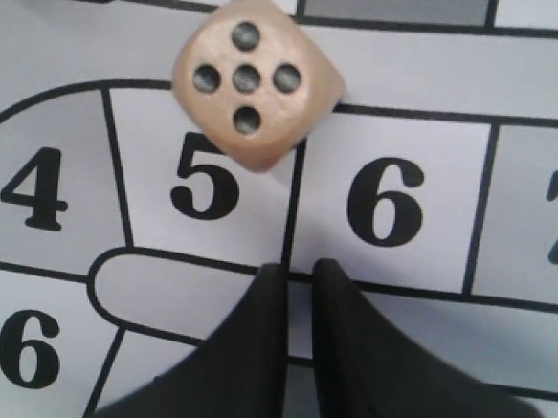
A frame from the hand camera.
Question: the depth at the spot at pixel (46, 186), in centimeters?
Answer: Roughly 13.2cm from the viewpoint.

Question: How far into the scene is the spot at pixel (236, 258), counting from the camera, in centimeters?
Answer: Its depth is about 12.9cm.

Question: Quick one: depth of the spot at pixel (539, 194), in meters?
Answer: The camera is 0.117m from the spot at pixel (539, 194).

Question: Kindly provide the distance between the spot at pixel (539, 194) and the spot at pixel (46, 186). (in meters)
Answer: ~0.130m

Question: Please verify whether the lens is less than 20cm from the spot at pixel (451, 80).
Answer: Yep.

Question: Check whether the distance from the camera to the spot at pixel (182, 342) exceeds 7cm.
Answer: Yep.

